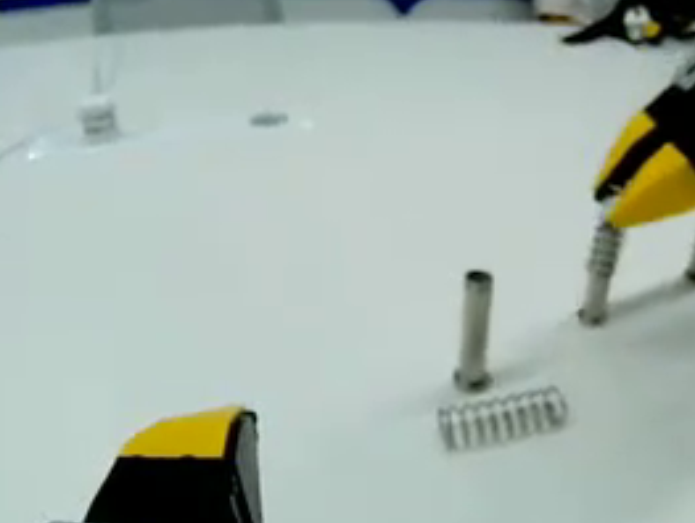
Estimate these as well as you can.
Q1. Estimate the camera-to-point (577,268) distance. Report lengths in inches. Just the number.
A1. 12.6

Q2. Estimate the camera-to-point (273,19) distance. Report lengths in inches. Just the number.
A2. 45.6

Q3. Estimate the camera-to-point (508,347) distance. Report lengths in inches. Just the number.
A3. 10.5

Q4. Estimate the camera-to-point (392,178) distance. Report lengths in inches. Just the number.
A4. 17.1

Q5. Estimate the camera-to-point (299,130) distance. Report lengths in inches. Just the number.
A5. 20.6

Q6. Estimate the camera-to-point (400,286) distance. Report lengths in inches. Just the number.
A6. 12.4

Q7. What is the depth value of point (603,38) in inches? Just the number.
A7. 42.3

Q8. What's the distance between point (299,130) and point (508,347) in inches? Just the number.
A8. 12.9

